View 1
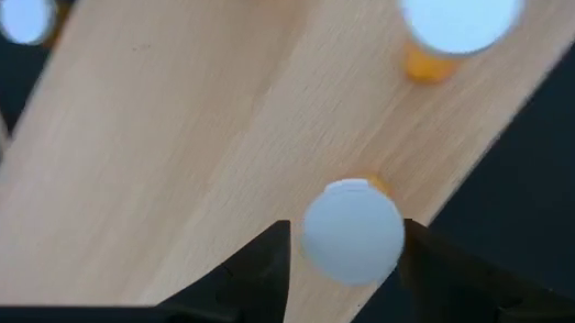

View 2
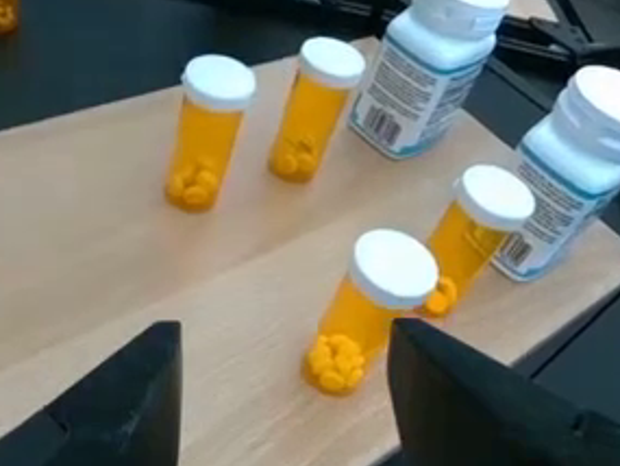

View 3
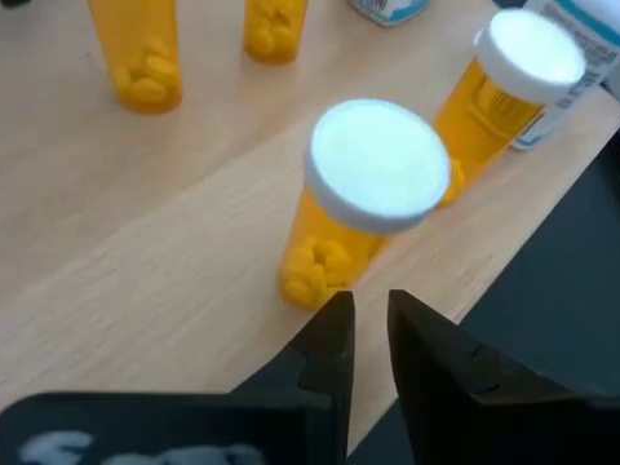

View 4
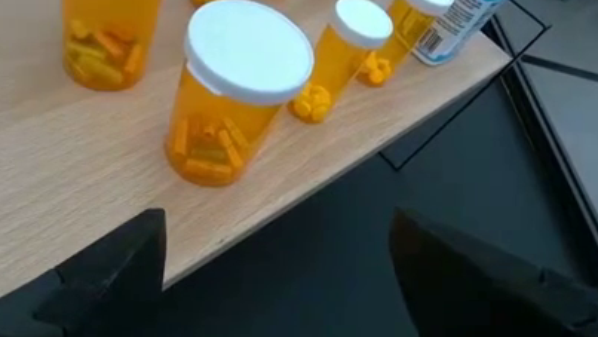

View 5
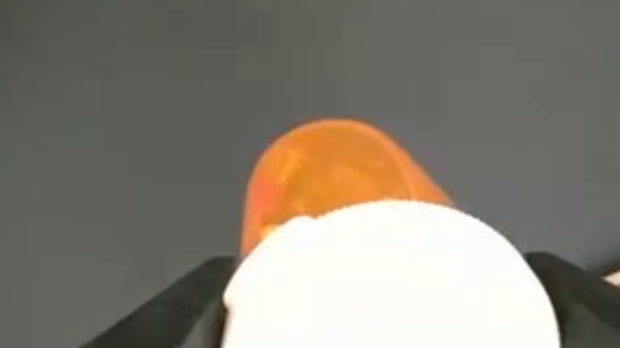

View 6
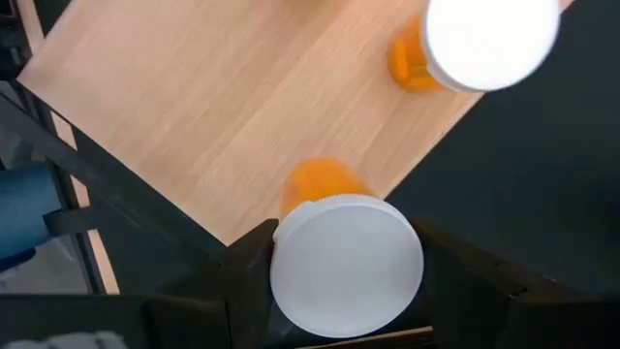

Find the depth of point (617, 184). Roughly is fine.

about 331 mm

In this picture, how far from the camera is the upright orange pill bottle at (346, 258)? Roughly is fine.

about 87 mm

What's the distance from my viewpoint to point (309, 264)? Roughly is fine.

about 87 mm

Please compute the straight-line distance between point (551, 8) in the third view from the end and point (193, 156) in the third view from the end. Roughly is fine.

about 3187 mm

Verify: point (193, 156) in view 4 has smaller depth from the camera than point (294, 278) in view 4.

yep

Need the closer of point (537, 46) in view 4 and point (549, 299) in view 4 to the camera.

point (549, 299) in view 4

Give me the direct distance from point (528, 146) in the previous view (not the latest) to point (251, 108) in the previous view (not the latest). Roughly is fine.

about 105 mm

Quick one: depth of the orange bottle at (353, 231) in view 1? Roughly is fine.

about 87 mm

